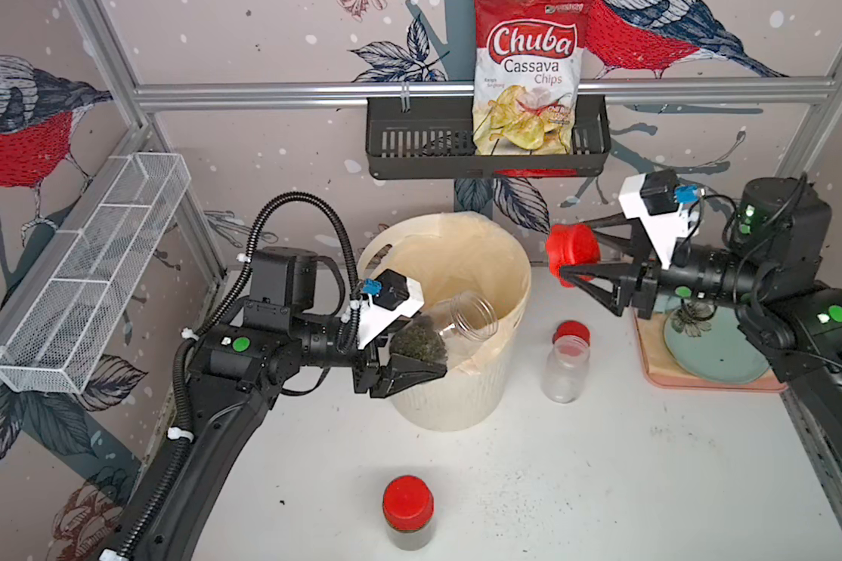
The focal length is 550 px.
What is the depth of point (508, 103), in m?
0.896
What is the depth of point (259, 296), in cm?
55.3
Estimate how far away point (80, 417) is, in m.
0.841
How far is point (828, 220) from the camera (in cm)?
46.0
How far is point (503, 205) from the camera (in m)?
1.188
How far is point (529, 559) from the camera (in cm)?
83.8
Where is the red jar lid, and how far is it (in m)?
(570, 327), 1.125 m
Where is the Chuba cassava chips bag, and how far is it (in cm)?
(527, 47), 85.8 cm
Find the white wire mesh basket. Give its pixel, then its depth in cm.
(92, 266), 81.1 cm
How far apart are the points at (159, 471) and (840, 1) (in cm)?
113.4
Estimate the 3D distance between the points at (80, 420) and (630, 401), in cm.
91.6
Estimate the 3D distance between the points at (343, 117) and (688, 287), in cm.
73.4
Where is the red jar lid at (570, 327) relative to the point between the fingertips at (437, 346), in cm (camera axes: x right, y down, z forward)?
26.1, -1.1, 46.0
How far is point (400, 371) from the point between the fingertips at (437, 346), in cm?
8.4
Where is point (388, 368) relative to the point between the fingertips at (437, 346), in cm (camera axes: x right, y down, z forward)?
-5.0, 2.0, -7.4
